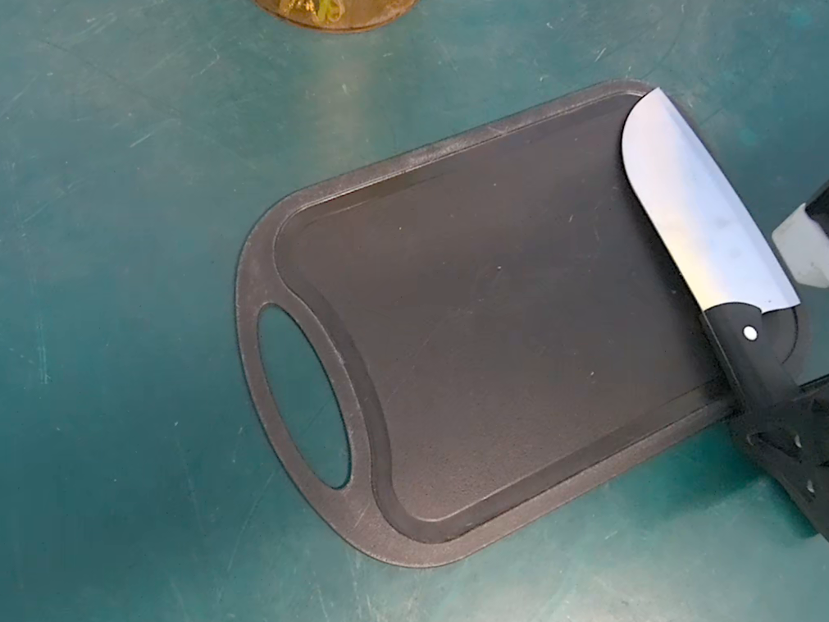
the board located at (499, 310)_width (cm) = 25
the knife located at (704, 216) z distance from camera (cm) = 32
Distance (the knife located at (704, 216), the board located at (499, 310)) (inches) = 5
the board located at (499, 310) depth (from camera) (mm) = 302
